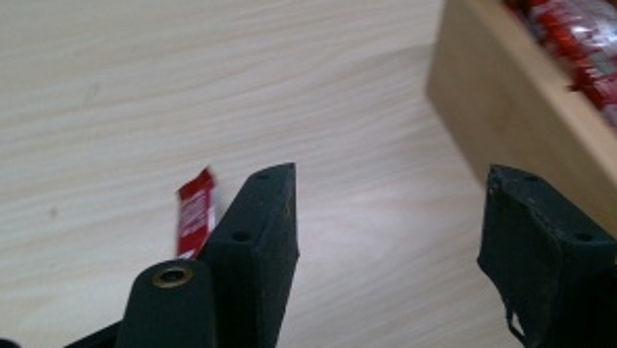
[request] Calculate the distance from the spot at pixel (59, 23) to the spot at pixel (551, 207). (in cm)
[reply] around 33.2cm
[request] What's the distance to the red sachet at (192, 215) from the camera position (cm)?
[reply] around 21.4cm
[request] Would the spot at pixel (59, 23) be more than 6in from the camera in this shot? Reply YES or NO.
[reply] YES
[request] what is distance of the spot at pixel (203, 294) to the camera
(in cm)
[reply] around 6.7cm
